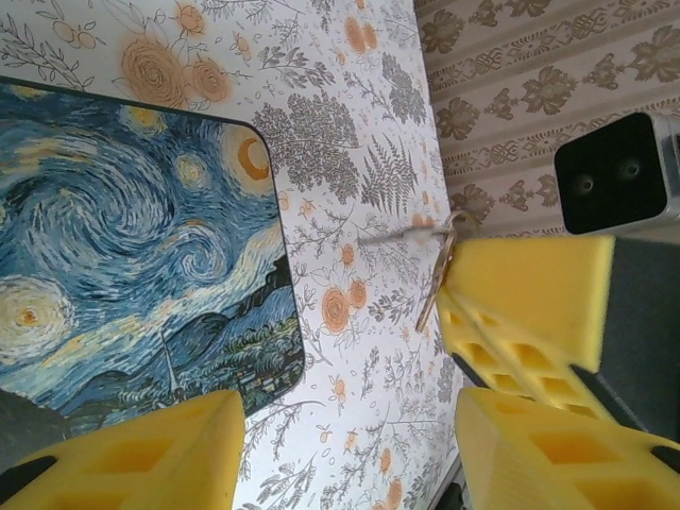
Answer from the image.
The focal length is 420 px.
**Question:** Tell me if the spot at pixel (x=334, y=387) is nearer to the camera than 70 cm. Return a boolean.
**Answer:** true

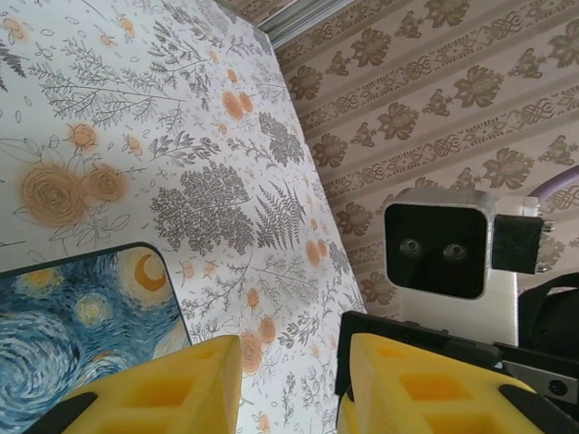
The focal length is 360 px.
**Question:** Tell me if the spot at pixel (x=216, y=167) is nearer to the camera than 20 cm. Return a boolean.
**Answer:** false

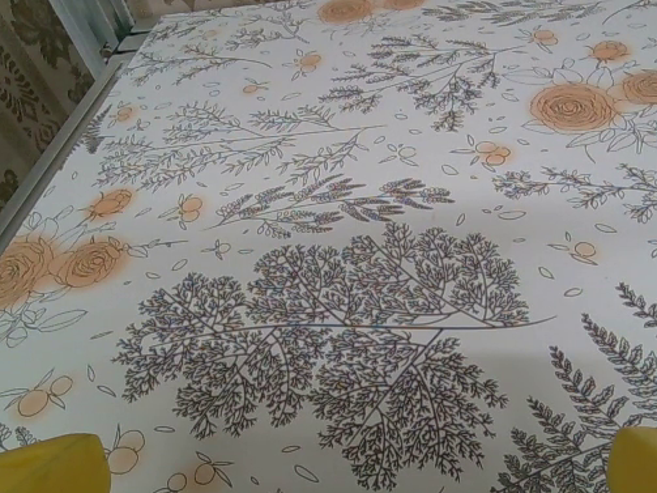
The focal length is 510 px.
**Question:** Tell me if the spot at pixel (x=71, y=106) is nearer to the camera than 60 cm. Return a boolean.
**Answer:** true

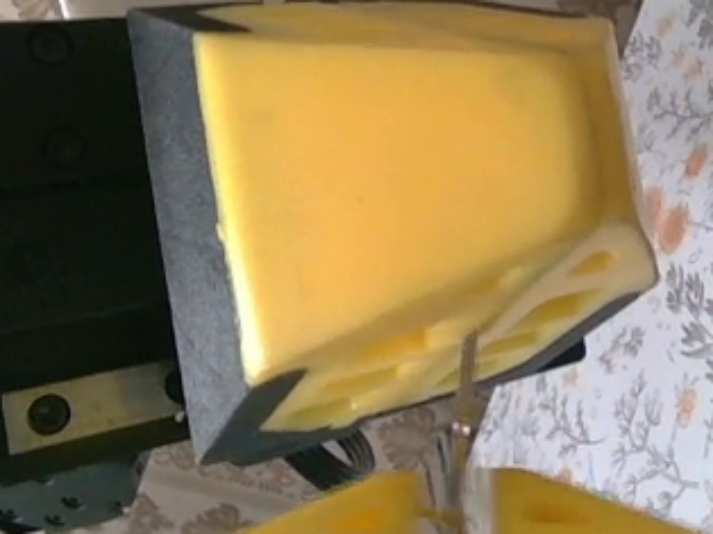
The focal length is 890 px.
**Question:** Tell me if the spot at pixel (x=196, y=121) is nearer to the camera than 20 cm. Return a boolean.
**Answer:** true

